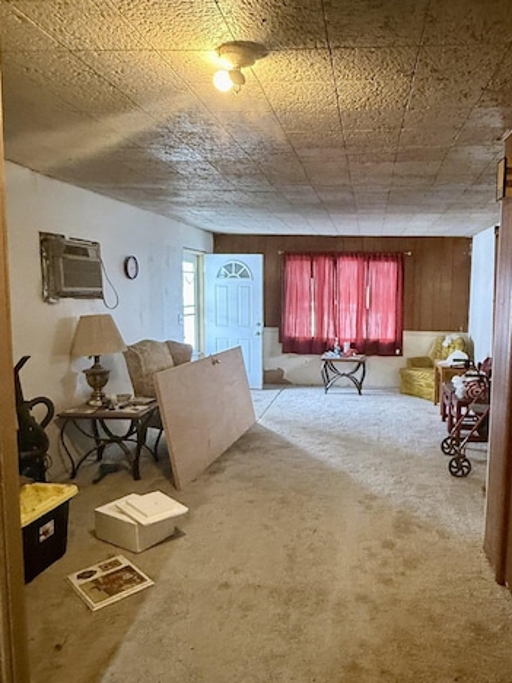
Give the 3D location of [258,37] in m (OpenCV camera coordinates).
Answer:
(0.03, -0.98, 1.58)

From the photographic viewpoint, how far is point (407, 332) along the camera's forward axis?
6879mm

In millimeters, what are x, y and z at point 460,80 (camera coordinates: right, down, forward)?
(791, -999, 1744)

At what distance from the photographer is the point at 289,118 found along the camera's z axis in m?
2.32

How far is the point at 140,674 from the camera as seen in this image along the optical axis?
1.88 m

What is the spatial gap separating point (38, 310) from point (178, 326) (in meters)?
2.59

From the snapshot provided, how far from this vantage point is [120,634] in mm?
2117

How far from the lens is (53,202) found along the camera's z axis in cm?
400

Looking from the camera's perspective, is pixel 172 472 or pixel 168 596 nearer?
pixel 168 596

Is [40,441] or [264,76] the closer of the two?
[264,76]

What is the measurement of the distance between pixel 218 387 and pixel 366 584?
257 cm

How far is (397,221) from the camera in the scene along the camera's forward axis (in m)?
5.45

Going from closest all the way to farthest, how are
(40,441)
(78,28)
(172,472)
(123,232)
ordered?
(78,28) < (40,441) < (172,472) < (123,232)

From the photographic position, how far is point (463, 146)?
2.56 meters

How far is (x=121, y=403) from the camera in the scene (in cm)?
409

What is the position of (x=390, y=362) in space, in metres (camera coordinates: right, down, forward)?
(2.06, 0.32, 6.97)

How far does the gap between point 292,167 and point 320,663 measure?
2792mm

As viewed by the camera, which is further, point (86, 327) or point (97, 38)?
point (86, 327)

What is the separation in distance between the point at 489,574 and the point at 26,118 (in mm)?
3238

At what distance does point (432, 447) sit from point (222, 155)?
10.1 ft

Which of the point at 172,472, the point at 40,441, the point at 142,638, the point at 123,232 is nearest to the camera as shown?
the point at 142,638

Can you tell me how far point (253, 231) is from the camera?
7.14 m

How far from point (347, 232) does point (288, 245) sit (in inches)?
39.4
